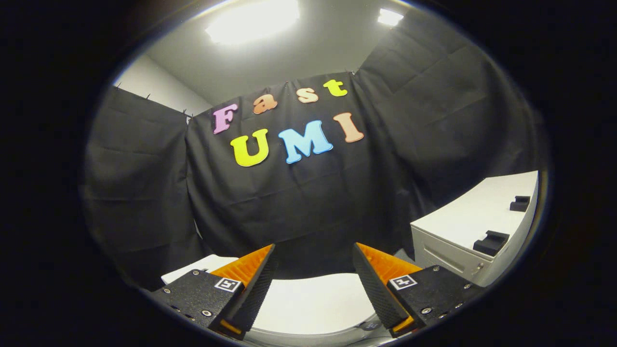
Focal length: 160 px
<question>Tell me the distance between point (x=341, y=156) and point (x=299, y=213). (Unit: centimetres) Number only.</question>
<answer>56.5</answer>
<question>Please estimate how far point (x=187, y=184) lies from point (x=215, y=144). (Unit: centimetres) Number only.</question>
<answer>47.2</answer>
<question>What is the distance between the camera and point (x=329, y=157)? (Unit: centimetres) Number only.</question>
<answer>115.8</answer>
